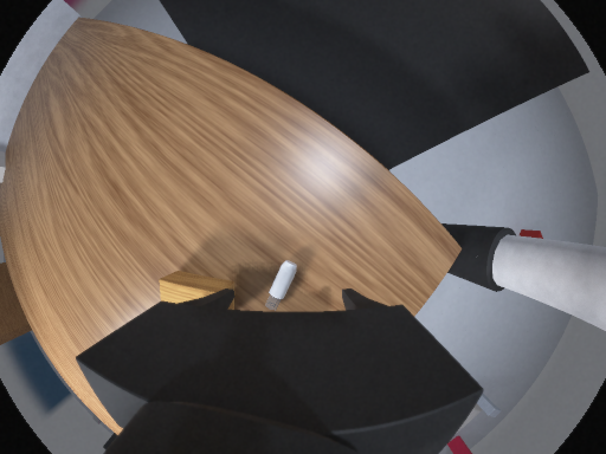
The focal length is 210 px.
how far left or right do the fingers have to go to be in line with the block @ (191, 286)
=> Left 3.5 inches
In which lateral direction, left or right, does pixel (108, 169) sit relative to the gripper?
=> Left
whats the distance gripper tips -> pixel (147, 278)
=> 7.3 inches
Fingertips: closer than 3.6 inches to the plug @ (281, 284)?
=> Yes
